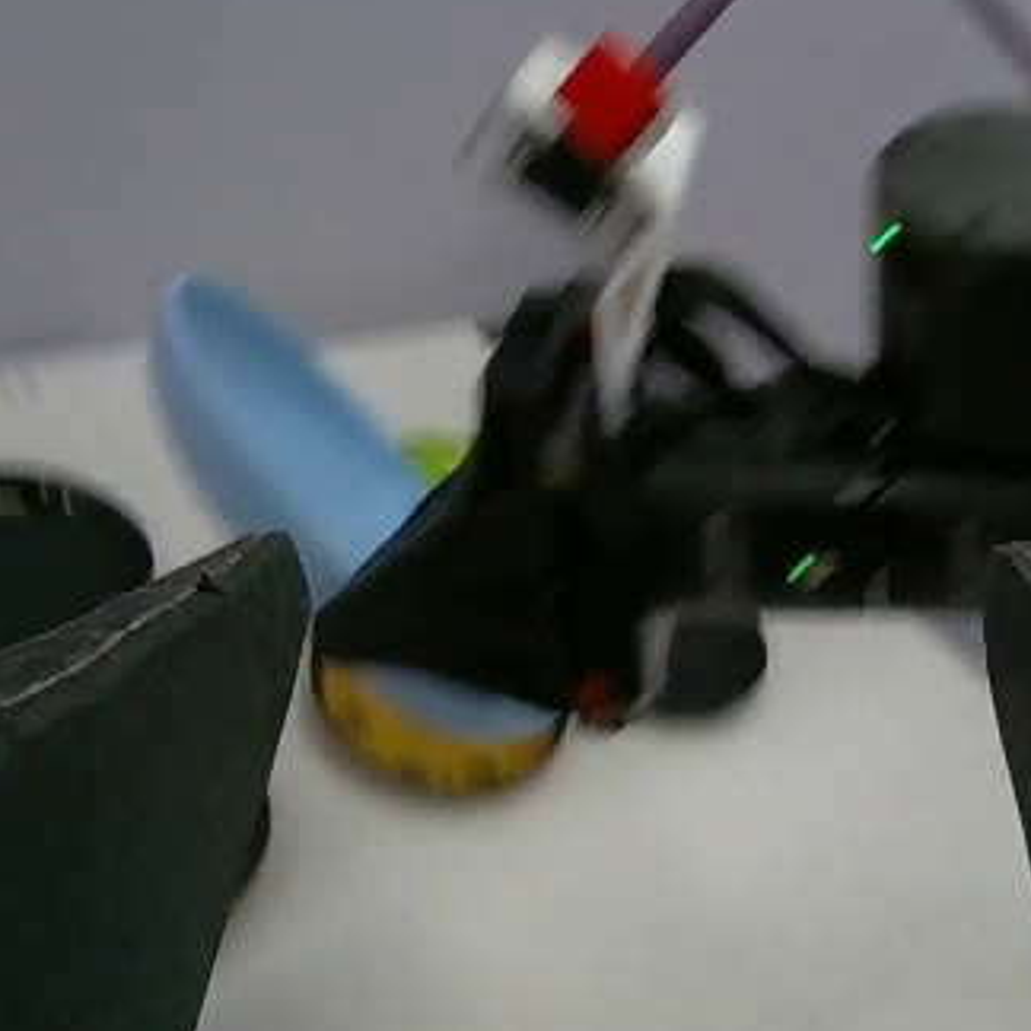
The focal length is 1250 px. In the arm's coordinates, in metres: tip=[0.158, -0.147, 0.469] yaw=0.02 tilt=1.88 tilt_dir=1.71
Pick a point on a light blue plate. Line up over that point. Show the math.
Light blue plate: pixel (272, 475)
Spot straight below the gripper: below the image
Gap right in the image ≈ -0.071 m
Gap up in the image ≈ 0.206 m
Image right, in the arm's axes = (cos(yaw), sin(yaw)) = (cos(0.02), sin(0.02)) = (1.000, 0.020)
Image up, in the arm's axes = (-sin(yaw), cos(yaw)) = (-0.020, 1.000)
Move = gap right · image right + gap up · image up = -0.071 · (1.000, 0.020) + 0.206 · (-0.020, 1.000) = (-0.075, 0.205) m
Goal = tip + move = (0.158, -0.147) + (-0.075, 0.205) = (0.083, 0.058) m
Length of the move = √((-0.075)² + 0.205²) = 0.218 m
Lined up before moving (within 0.02 m)? 0.218 ≥ 0.02, so no
